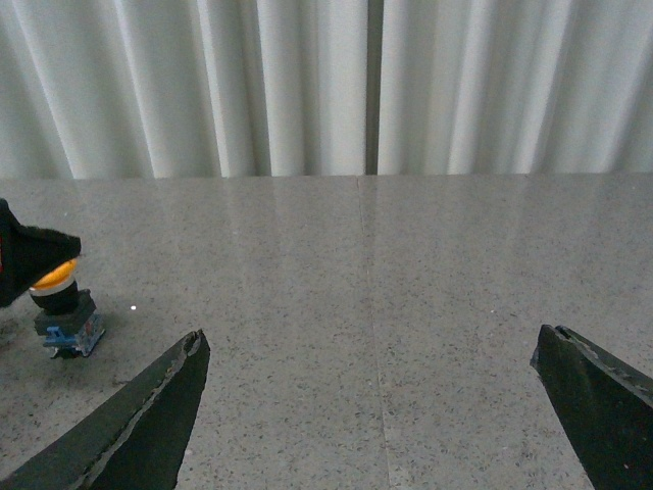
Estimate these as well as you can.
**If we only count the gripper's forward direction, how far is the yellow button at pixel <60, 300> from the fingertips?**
15.5 cm

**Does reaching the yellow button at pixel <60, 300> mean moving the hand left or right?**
left

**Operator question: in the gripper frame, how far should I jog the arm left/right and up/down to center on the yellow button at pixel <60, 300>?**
left: 19.9 cm, down: 10.6 cm

